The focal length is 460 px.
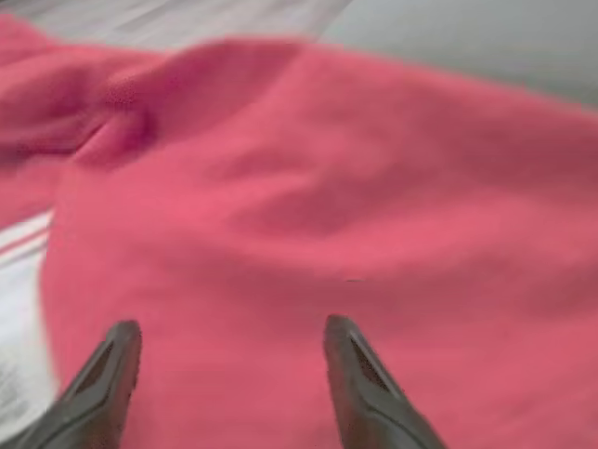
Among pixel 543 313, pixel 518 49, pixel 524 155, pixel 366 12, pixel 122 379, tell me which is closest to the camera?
pixel 122 379

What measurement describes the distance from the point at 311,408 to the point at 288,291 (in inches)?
1.29

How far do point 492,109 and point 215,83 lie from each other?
9.3cm

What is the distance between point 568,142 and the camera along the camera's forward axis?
16.2cm

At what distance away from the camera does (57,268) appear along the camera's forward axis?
0.411 ft

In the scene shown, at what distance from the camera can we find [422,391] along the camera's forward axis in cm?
11.5

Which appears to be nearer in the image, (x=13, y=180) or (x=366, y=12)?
(x=13, y=180)

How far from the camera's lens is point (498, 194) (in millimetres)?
160

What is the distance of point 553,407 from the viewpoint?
11.4 cm

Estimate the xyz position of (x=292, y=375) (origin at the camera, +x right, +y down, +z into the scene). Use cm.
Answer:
(-0.1, 3.8, 11.4)

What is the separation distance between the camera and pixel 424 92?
0.516 feet

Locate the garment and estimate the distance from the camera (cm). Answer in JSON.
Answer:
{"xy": [374, 184], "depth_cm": 15.1}

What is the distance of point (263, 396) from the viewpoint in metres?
0.108

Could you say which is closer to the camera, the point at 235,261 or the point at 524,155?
the point at 235,261

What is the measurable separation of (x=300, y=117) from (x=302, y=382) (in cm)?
8.4

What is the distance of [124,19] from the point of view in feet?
5.714

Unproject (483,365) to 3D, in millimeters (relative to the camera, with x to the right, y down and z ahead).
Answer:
(48, 37, 124)
